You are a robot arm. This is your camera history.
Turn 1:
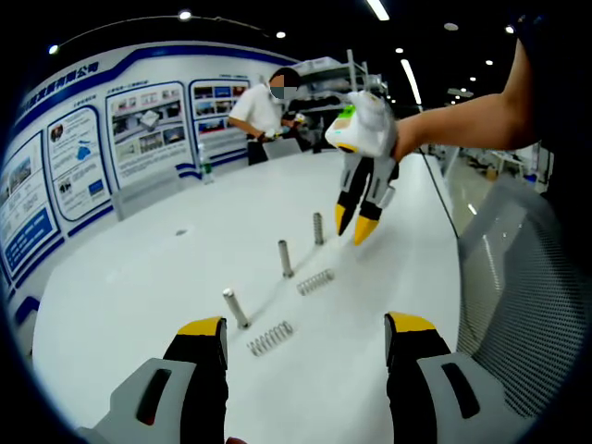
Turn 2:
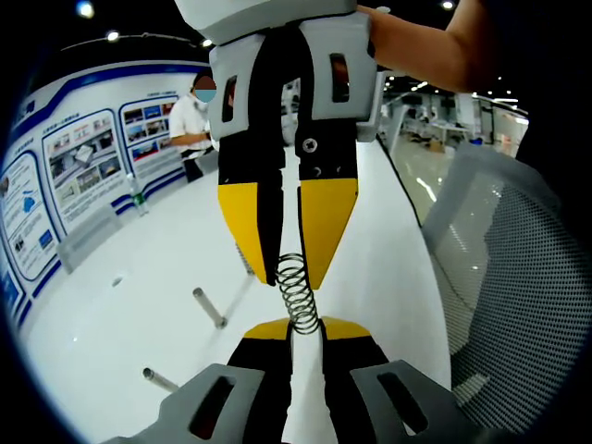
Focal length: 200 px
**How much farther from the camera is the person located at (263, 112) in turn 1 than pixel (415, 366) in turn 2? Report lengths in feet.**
4.0 feet.

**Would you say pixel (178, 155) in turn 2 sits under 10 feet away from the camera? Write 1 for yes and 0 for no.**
1

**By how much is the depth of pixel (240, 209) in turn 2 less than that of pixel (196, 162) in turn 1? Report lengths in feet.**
6.2 feet.

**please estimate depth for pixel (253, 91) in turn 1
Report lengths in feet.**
About 4.1 feet.

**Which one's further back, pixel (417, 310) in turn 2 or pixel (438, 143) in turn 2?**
Pixel (438, 143) in turn 2.

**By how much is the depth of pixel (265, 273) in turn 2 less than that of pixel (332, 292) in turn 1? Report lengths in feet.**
0.5 feet.

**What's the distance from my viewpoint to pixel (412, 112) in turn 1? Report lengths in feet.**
About 11.3 feet.

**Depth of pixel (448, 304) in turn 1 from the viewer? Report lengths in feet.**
About 0.6 feet.

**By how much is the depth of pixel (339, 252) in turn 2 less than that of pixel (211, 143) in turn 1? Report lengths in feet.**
5.8 feet.

